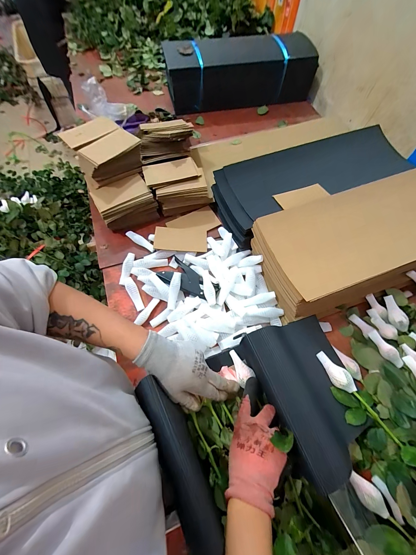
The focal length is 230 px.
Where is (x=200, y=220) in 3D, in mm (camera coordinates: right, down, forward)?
(-24, -170, 680)

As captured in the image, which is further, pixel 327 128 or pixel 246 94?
pixel 246 94

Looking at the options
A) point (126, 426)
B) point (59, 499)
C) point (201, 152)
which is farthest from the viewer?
point (201, 152)

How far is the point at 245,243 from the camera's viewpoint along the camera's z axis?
600mm

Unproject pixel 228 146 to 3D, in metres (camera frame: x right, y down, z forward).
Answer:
(0.073, -0.465, 0.812)

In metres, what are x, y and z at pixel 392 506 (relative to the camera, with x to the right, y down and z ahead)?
(0.318, 0.393, 0.395)

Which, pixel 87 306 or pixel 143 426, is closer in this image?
pixel 143 426

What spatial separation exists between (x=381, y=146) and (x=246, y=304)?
74.0 cm

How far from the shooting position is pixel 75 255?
109.6 centimetres

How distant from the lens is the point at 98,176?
61.5cm

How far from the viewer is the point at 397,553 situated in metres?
0.315

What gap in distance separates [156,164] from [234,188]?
23.9cm

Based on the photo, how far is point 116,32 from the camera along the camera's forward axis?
4.240 ft

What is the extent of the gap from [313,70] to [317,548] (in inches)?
55.04

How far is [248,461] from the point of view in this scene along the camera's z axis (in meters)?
0.318

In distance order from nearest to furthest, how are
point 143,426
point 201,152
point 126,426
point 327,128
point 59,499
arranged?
point 59,499
point 126,426
point 143,426
point 201,152
point 327,128

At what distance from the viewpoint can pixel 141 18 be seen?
4.204ft

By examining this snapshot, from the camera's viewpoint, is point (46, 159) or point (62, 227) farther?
point (46, 159)

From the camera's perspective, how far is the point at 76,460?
195 mm

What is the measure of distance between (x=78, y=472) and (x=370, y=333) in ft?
1.846

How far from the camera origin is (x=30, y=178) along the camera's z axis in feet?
6.169

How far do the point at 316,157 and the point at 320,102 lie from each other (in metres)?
0.417

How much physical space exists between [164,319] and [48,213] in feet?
3.202
